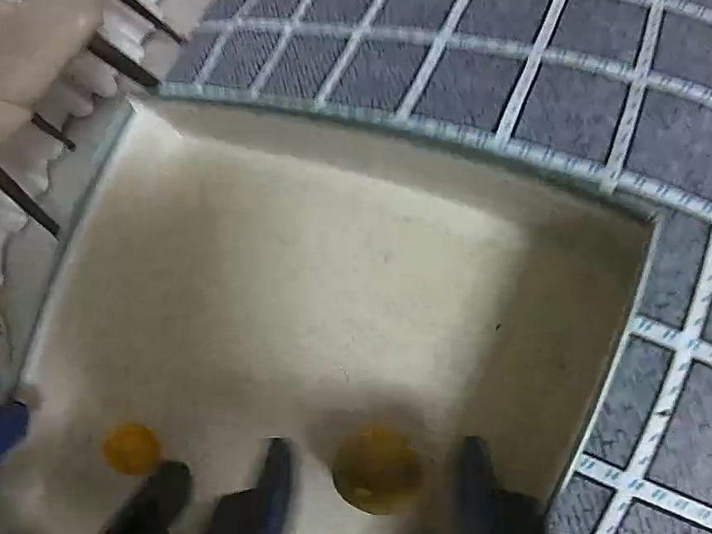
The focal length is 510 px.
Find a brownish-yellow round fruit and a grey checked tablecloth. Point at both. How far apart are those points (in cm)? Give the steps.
Brownish-yellow round fruit: pixel (377, 472), depth: about 13.5 cm
Grey checked tablecloth: pixel (676, 9), depth: about 14.1 cm
Difference in the image plane: about 19.7 cm
Depth difference = 14.1 - 13.5 = 0.6 cm
Distance = sqrt(difference in the image plane^2 + depth difference^2) = sqrt(19.7^2 + 0.6^2) = 19.7 cm
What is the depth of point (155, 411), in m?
0.188
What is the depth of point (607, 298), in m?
0.135
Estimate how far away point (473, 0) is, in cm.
17.5
